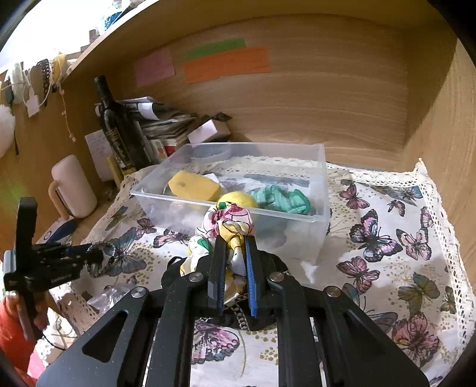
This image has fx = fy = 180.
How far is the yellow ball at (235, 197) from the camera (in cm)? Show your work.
Real size ~ 3.9 cm
Edges: (223, 195), (256, 202)
Size in the image = sqrt((256 - 223)**2 + (202 - 195)**2) = 34 px
Distance from the camera = focal length * real size / size in the image = 180 * 3.9 / 34 = 20.6 cm
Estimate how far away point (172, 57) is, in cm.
34.7
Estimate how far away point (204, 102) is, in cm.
40.7
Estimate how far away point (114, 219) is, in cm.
30.6
